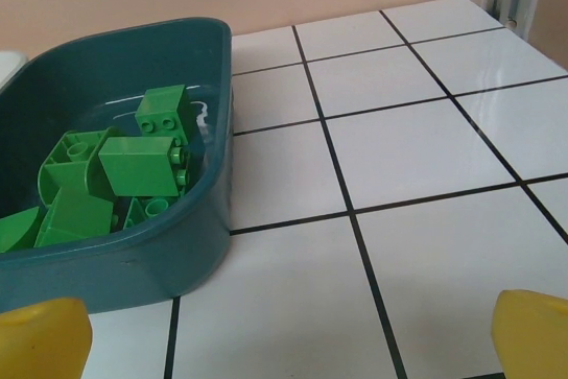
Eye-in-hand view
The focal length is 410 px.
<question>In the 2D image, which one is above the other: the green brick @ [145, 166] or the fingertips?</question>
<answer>The green brick @ [145, 166] appears above the fingertips in the 2D image.</answer>
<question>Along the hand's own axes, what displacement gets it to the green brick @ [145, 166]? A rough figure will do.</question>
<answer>You'd move 7 cm to the left, 3 cm down and 13 cm forward.</answer>
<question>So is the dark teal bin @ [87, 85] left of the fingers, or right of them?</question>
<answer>For the dark teal bin, it's left.</answer>
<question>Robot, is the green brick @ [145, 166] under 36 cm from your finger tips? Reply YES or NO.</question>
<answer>YES.</answer>
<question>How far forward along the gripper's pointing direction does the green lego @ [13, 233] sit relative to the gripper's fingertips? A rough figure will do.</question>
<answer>That'd be 11 cm.</answer>
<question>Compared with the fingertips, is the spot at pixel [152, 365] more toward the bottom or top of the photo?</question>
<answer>The spot at pixel [152, 365] is nearer the bottom of the photo than the fingertips.</answer>
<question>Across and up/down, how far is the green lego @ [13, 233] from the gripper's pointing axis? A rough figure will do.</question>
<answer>To center the green lego @ [13, 233] on the tool axis, the gripper moves 14 cm to the left and 6 cm down.</answer>
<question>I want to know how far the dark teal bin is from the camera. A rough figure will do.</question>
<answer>About 36 cm.</answer>
